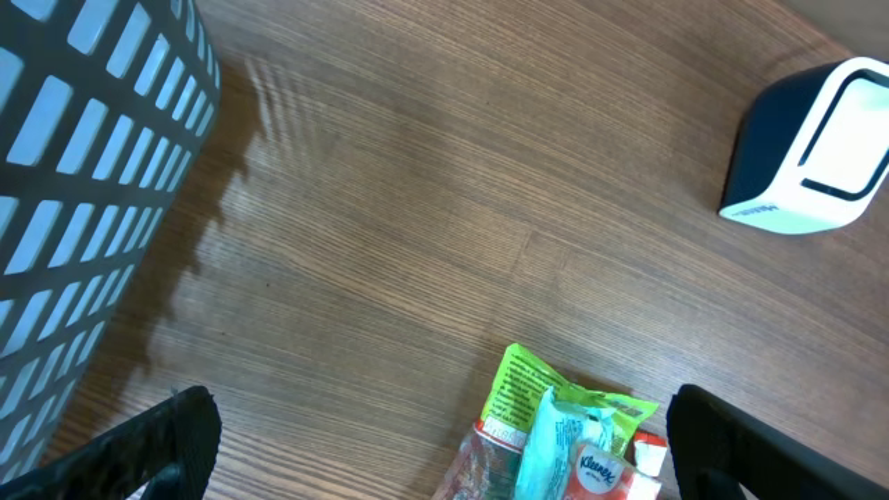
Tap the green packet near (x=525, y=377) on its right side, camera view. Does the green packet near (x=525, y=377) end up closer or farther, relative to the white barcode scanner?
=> farther
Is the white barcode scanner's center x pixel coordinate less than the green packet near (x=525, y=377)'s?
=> no
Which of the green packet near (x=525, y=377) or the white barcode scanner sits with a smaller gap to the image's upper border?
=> the white barcode scanner
